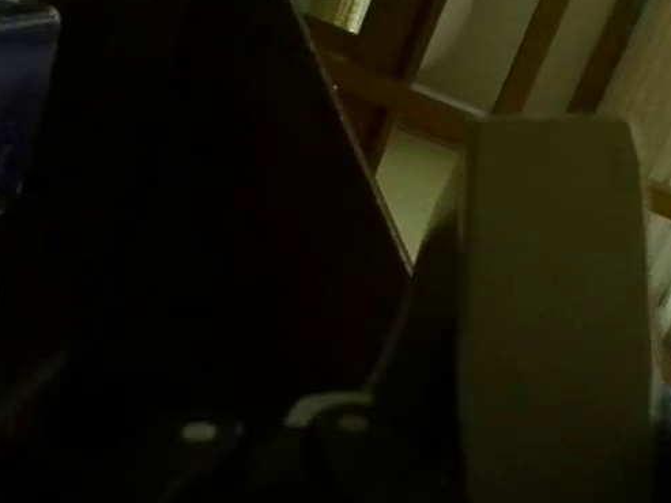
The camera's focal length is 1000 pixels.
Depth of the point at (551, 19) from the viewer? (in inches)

34 inches

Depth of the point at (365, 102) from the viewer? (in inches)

38 inches

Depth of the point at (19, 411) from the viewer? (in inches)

19 inches

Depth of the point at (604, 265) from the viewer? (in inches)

5 inches

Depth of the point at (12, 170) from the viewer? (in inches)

10 inches

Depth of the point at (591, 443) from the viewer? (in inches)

5 inches

